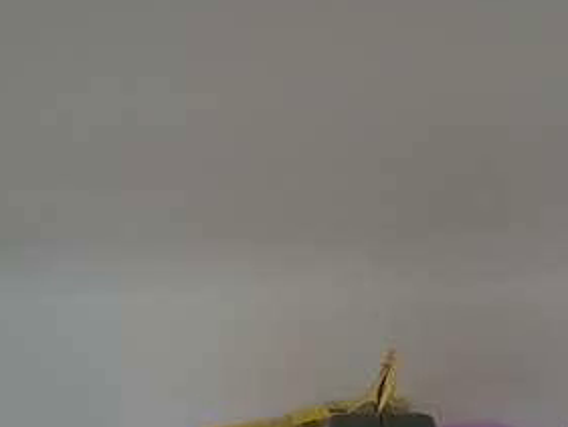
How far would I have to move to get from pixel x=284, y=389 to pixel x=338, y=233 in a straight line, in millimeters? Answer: 94
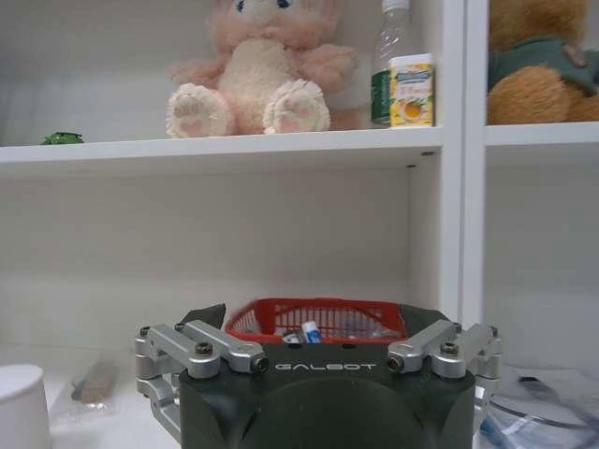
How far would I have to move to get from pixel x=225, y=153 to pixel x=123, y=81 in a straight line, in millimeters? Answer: 402
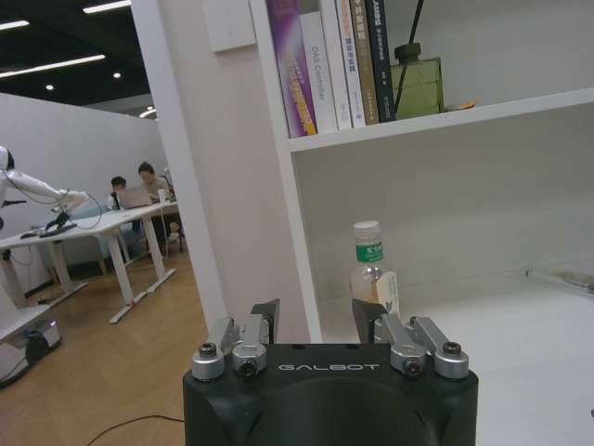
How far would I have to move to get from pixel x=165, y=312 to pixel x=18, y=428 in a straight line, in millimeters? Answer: 1166
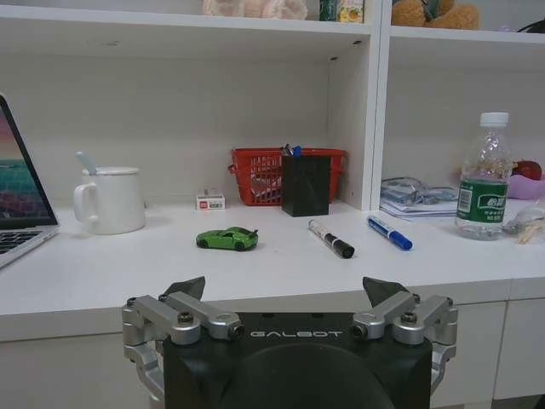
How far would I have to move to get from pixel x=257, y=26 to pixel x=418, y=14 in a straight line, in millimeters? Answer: 305
